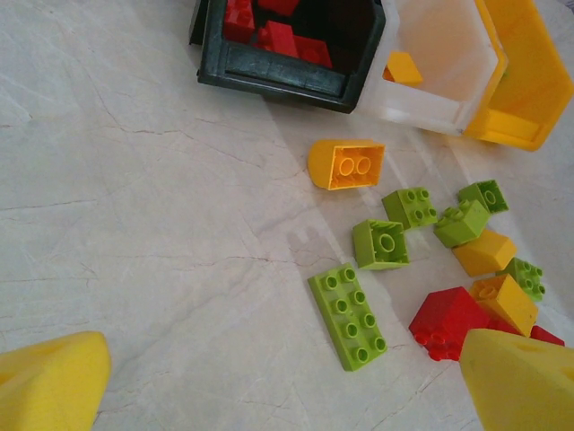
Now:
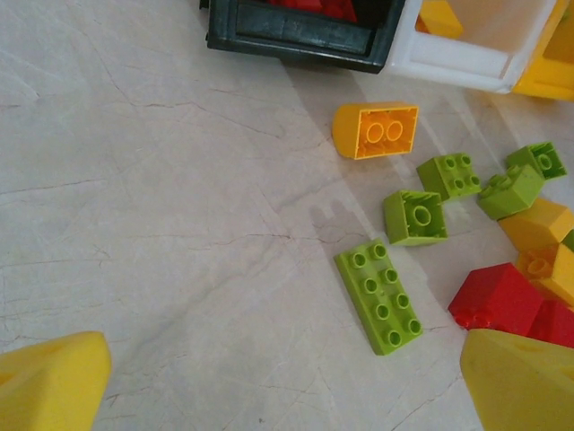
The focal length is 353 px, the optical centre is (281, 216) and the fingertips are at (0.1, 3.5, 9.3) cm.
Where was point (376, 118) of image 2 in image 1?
[347, 154]
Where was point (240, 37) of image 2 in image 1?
[229, 74]
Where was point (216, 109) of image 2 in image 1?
[202, 138]
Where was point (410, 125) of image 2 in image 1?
[377, 161]
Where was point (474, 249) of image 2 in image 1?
[432, 274]
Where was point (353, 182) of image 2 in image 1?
[326, 210]
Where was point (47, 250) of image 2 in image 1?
[34, 268]
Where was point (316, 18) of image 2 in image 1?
[297, 62]
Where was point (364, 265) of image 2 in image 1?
[336, 287]
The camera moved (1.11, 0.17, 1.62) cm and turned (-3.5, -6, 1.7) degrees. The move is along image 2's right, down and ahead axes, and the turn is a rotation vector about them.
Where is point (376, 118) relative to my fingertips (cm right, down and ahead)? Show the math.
In image 1: (347, 154)
Lens distortion: small
With the camera's turn undone = (347, 154) rotated by (3.5, 6, -1.7) degrees = (385, 127)
Parallax in x = 385 - 376 = 9 px, too small to triangulate
Depth by eye ≈ 22.7 cm
Right of the camera = (x - centre x) * depth / focal length = (376 - 281) * 22.7 / 353 = 6.1 cm
Down from the camera = (y - centre y) * depth / focal length = (118 - 216) * 22.7 / 353 = -6.3 cm
Offset = (right, down, depth) - fingertips = (6.1, -6.3, 22.7) - (0.1, 3.5, 9.3) = (6.0, -9.8, 13.4) cm
Between the fingers? no
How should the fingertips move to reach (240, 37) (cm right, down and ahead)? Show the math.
In image 1: (229, 74)
Lens distortion: small
With the camera's turn undone = (229, 74) rotated by (3.5, 6, -1.7) degrees = (261, 51)
Parallax in x = 261 - 240 = 21 px
Pixels from centre = 261 - 281 = -20 px
Depth = (focal length * move right - pixels from centre * move ahead) / parallax = (353 * 1.11 - (-20) * 1.62) / 21 = (391.83 - (-32.4)) / 21 = 424.23 / 21 = 20.2 cm
Right of the camera = (x - centre x) * depth / focal length = (240 - 281) * 20.2 / 353 = -2.3 cm
Down from the camera = (y - centre y) * depth / focal length = (37 - 216) * 20.2 / 353 = -10.2 cm
Offset = (right, down, depth) - fingertips = (-2.3, -10.2, 20.2) - (0.1, 3.5, 9.3) = (-2.4, -13.7, 10.9) cm
Between the fingers? no
